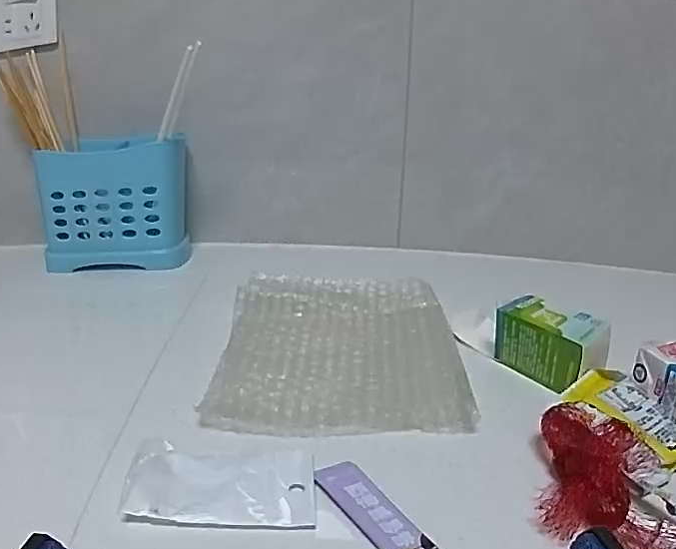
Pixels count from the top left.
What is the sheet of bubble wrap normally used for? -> It is normally used to cushion and protect fragile items during packing or shipping.
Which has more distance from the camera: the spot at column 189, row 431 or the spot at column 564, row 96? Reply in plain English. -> Looks like the spot at column 564, row 96.
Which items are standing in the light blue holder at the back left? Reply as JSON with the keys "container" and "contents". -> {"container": "light blue holder", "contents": ["thin wooden sticks", "thin white sticks"]}
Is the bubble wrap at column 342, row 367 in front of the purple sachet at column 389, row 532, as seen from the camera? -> No
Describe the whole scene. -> A white surface in front of a grey wall holds a mix of packaging and small items. Bubble wrap lies in the middle, with a white plastic packet and a purple packet in front of it and a light blue holder with sticks at the back left. On the right are a green and white box, a yellow packet, red netting and part of another box.
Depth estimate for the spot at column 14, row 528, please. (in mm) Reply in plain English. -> Somewhere near 268 millimetres.
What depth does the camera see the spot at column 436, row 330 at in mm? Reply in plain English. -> The camera is 476 millimetres from the spot at column 436, row 330.
